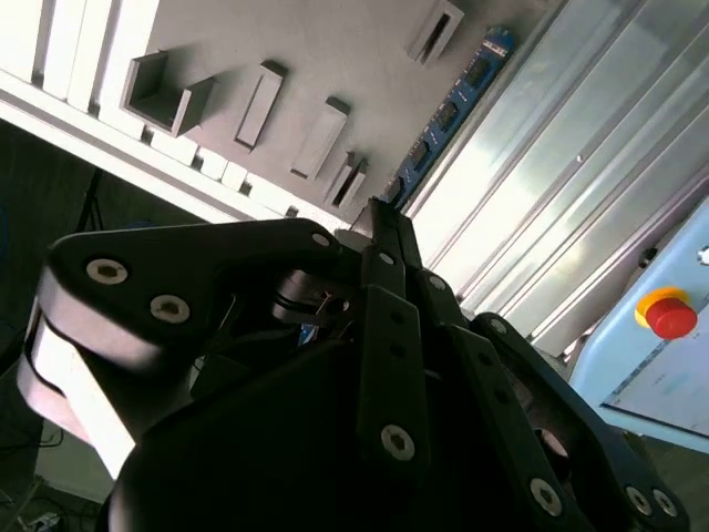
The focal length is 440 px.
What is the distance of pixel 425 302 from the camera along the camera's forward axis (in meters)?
0.121

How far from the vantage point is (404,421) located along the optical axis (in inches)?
2.83

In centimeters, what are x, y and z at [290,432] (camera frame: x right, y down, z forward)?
(-1.0, 2.6, 6.8)

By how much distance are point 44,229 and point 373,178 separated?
138.1cm

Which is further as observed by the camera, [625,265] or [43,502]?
[43,502]

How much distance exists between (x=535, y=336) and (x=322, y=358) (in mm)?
352

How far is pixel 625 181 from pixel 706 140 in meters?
0.053

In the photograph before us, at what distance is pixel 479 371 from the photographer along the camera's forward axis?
9.1 cm

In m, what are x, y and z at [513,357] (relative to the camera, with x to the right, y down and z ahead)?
(0.042, 0.025, 0.115)

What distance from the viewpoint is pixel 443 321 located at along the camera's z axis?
113mm

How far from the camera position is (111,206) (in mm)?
1250

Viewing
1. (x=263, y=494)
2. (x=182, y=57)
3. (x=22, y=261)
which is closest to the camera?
(x=263, y=494)

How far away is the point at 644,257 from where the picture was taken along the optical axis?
0.322 meters

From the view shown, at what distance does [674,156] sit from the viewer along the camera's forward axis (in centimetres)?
30.1

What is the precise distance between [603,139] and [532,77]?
69 millimetres

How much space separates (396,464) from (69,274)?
0.059 metres

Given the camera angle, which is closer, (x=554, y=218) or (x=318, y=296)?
(x=318, y=296)

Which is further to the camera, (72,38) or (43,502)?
(43,502)

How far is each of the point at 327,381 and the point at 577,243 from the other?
12.53 inches

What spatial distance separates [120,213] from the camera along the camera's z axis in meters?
1.258

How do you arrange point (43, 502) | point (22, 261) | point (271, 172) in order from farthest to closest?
point (43, 502) → point (22, 261) → point (271, 172)

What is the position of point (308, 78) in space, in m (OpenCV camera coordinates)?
(-0.029, -0.120, 0.284)

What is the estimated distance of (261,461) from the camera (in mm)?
62
